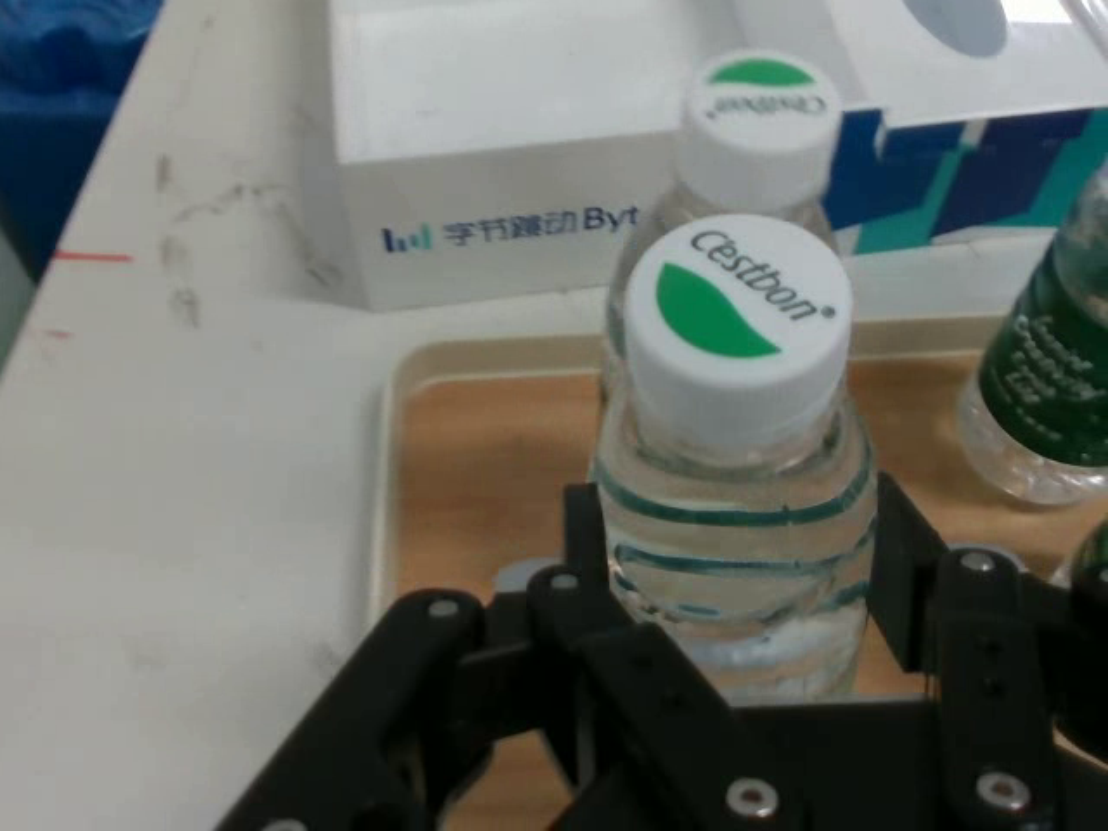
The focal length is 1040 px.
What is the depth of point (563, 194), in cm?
38.5
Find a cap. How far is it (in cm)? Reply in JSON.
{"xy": [764, 111], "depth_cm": 20.9}
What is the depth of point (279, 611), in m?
0.346
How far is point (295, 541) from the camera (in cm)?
36.1
